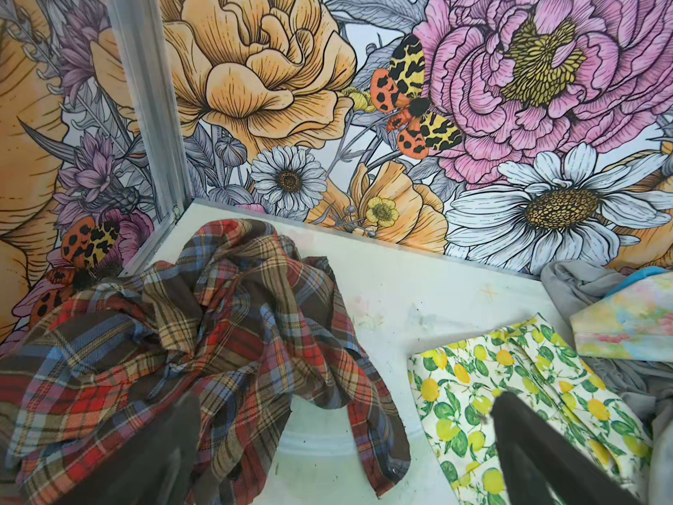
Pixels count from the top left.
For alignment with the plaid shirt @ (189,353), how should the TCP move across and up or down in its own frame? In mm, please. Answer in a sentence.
The alignment correction needed for the plaid shirt @ (189,353) in the gripper's own frame is 127 mm left and 99 mm down.
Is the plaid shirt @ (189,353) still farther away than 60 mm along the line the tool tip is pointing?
yes
